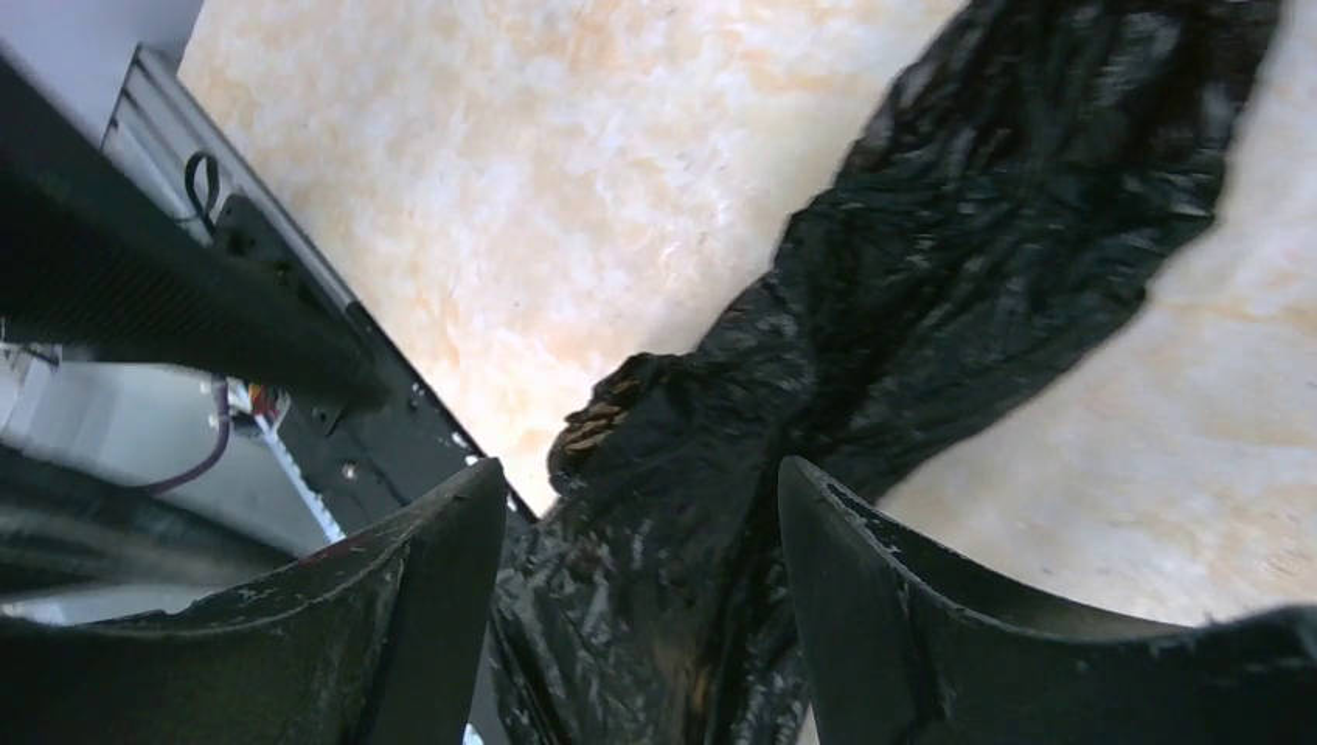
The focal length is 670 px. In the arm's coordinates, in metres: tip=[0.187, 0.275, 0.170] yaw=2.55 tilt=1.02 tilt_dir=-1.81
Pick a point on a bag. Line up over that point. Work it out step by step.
Bag: at (994, 233)
Where the gripper would land: (746, 456)
Error right in the image: about 0.069 m
Error up in the image: about 0.070 m
Image right, in the arm's axes = (cos(yaw), sin(yaw)) = (cos(2.55), sin(2.55)) = (-0.830, 0.558)
Image up, in the arm's axes = (-sin(yaw), cos(yaw)) = (-0.558, -0.830)
Move = error right * image right + error up * image up = 0.069 * (-0.830, 0.558) + 0.070 * (-0.558, -0.830) = (-0.096, -0.020) m
Target = tip + move = (0.187, 0.275) + (-0.096, -0.020) = (0.091, 0.255) m
Length of the move = sqrt((-0.096)^2 + (-0.020)^2) = 0.098 m
Lined up to begin with (within 0.02 m)? 0.098 >= 0.02, so no
